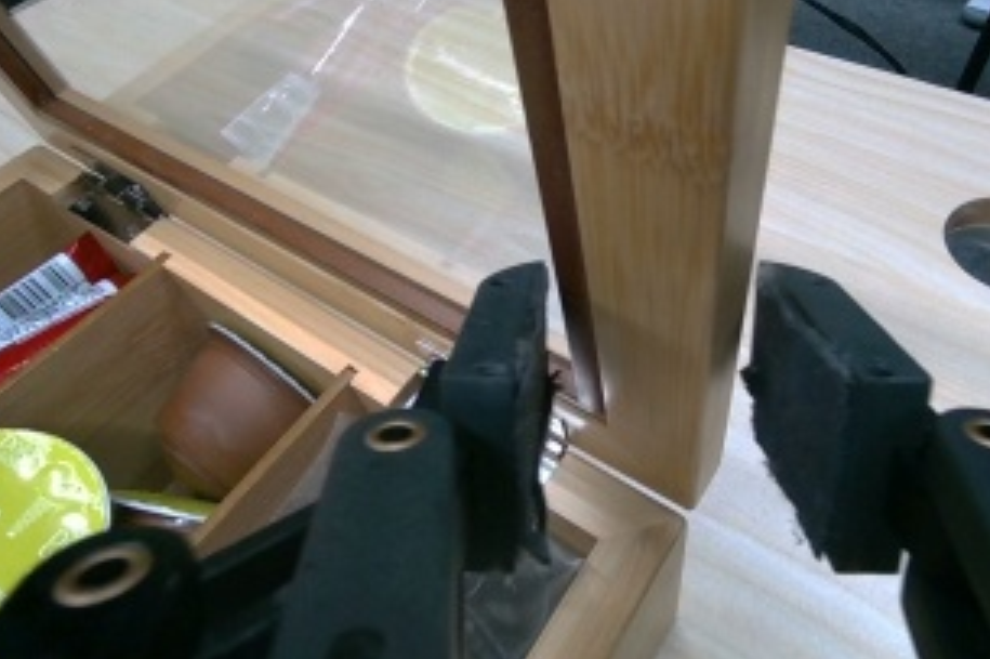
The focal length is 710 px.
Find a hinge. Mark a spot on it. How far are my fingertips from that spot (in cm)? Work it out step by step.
Where the fingertips would meet: pixel (644, 326), depth ≈ 11.2 cm
Hinge: pixel (115, 202), depth ≈ 20.1 cm
Ahead = object depth − fingertip depth = 20.1 − 11.2 = 8.9 cm
Right of the fingertips ≈ -14.5 cm
Down from the fingertips ≈ -2.9 cm
Straight-line distance = √(ahead² + right² + down²) = √(8.9² + (-14.5)² + (-2.9)²) = 17.3 cm
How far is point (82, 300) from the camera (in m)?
0.20
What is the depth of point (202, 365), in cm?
18.3
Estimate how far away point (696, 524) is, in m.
0.20
